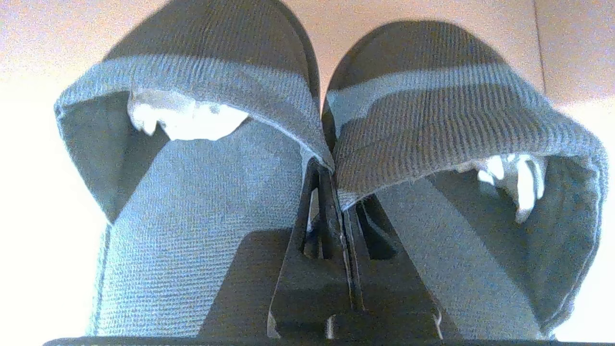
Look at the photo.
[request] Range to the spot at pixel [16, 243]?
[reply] about 27.9 centimetres
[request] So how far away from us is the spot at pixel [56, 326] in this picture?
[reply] about 27.3 centimetres
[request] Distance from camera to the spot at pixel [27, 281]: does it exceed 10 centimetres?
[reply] yes
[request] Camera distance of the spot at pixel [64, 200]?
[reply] about 28.1 centimetres
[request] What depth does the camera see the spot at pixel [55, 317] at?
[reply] about 27.4 centimetres
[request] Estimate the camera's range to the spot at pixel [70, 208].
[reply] about 28.0 centimetres
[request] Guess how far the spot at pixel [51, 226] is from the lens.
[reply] about 27.9 centimetres
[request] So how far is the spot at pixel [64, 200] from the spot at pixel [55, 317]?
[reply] about 10.4 centimetres
